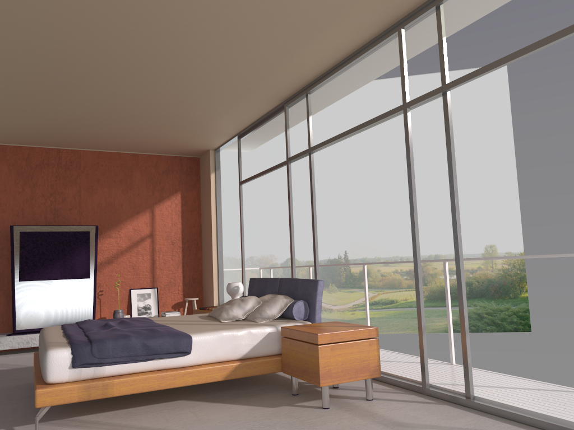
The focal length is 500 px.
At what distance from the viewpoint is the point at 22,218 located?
7695 millimetres

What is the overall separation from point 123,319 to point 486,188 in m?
22.0

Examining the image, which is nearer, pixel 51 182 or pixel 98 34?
pixel 98 34

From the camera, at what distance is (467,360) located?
366 centimetres

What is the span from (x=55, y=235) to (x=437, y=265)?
772 inches

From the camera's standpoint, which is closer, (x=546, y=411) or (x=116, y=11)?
(x=546, y=411)

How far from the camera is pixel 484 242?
23.4 metres

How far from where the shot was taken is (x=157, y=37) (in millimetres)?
4439

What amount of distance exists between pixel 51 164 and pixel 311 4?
570 cm

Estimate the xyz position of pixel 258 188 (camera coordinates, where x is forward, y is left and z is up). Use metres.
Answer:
(26.11, 1.52, 1.40)

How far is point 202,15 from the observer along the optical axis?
409cm

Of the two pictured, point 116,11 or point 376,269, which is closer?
point 116,11

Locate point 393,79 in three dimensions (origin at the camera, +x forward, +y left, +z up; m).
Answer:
(25.09, -5.39, 6.86)

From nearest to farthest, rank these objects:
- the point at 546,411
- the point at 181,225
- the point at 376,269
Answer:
the point at 546,411 → the point at 181,225 → the point at 376,269

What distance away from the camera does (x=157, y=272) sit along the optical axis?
28.0ft

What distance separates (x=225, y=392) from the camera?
4.37m

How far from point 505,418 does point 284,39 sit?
11.7 feet

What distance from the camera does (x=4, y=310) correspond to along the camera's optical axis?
7452mm

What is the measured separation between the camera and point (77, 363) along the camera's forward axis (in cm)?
357

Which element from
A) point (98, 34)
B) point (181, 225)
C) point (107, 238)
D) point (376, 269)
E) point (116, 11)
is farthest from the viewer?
point (376, 269)

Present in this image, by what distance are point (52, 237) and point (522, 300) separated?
21308 mm

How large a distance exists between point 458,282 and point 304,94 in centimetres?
306

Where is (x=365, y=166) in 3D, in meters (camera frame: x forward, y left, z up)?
(24.99, -3.93, 2.47)
